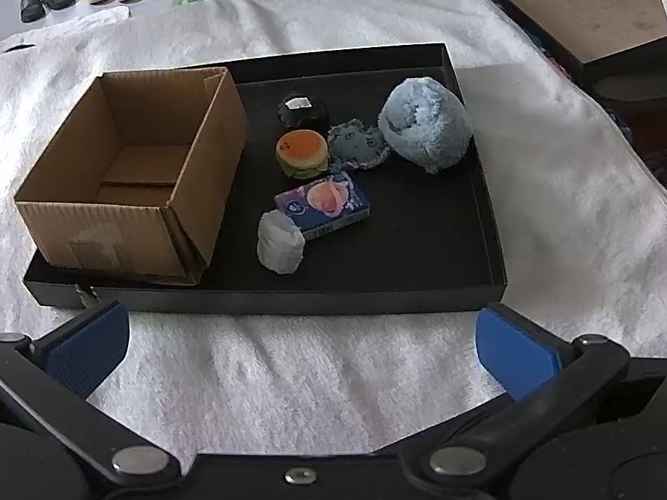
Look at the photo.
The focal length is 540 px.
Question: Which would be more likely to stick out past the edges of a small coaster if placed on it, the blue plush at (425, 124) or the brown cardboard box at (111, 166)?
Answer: the brown cardboard box

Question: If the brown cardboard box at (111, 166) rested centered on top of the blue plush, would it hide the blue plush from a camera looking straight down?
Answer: yes

